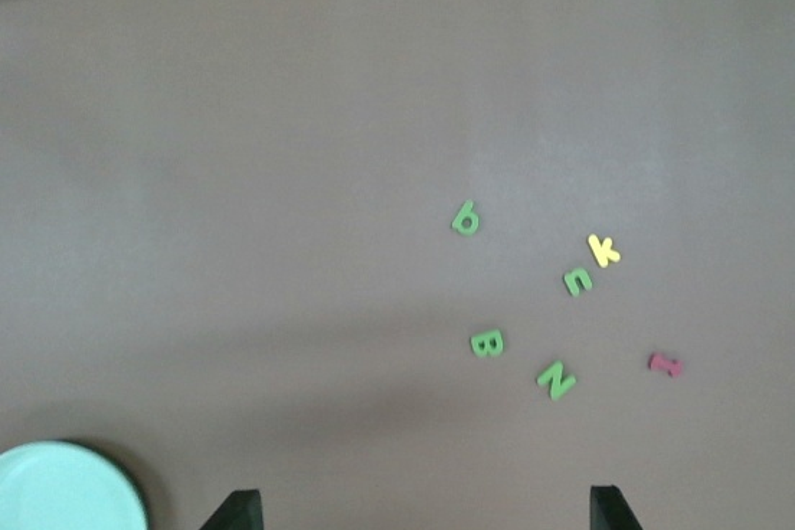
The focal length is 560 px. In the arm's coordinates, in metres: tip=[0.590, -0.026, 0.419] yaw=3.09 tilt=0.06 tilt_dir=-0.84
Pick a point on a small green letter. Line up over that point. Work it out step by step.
Small green letter: pixel (465, 222)
Going straight down, the gripper lands at: (467, 321)
Gap right in the image ≈ 0.000 m
Gap up in the image ≈ 0.103 m
Image right, in the arm's axes = (cos(yaw), sin(yaw)) = (cos(3.09), sin(3.09)) = (-0.999, 0.052)
Image up, in the arm's axes = (-sin(yaw), cos(yaw)) = (-0.052, -0.999)
Move = gap right × image right + gap up × image up = 0.000 × (-0.999, 0.052) + 0.103 × (-0.052, -0.999) = (-0.005, -0.103) m
Goal = tip + move = (0.590, -0.026) + (-0.005, -0.103) = (0.585, -0.129) m
Distance to move = √((-0.005)² + (-0.103)²) = 0.103 m
Lined up to begin with (within 0.02 m)? 0.103 ≥ 0.02, so no
